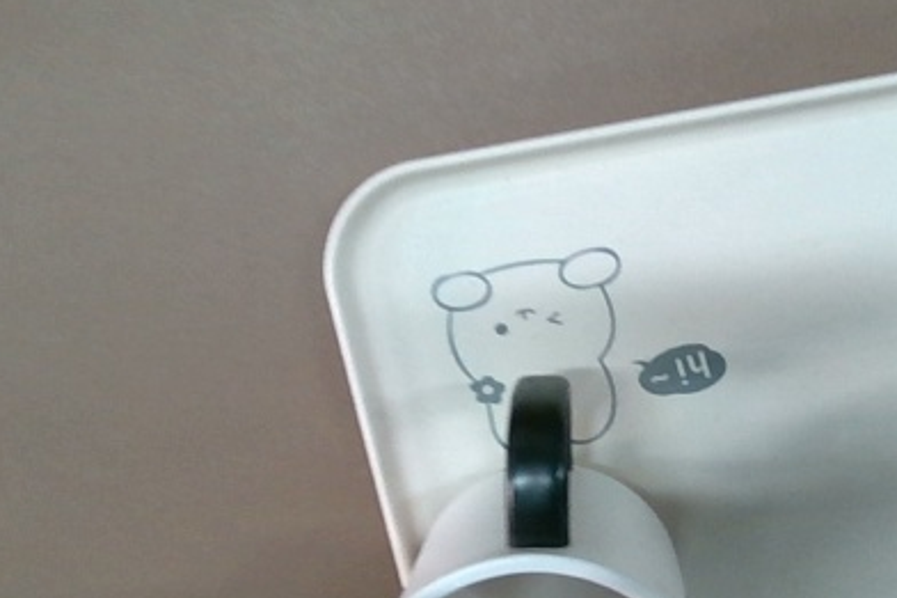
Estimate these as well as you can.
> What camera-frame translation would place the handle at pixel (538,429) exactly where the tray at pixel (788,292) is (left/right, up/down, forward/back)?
right by 3.0 inches, up by 1.6 inches, forward by 2.2 inches
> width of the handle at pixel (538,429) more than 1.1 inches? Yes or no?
no
